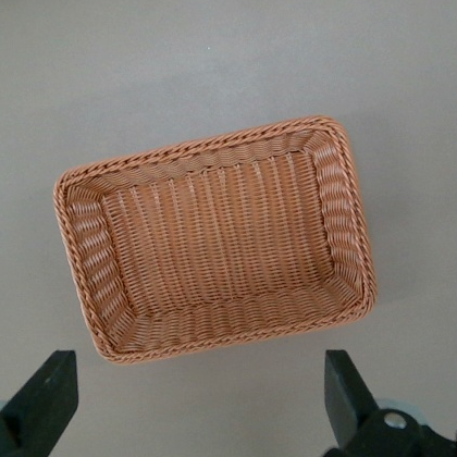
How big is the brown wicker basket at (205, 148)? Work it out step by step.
Real span ≈ 34.1 cm
Opposite edges: (71, 273), (362, 212)
Span in the image = √((362 - 71)² + (273 - 212)²) = 297 px
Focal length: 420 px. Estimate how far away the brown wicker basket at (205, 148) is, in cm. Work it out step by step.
Distance from the camera = focal length · real span / span in the image = 420 · 34.1 / 297 = 48.2 cm
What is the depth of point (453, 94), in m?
0.517
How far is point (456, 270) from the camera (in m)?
0.545
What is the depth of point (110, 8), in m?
0.515
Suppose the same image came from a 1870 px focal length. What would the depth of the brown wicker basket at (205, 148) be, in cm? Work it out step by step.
Distance from the camera = focal length · real span / span in the image = 1870 · 34.1 / 297 = 214.7 cm
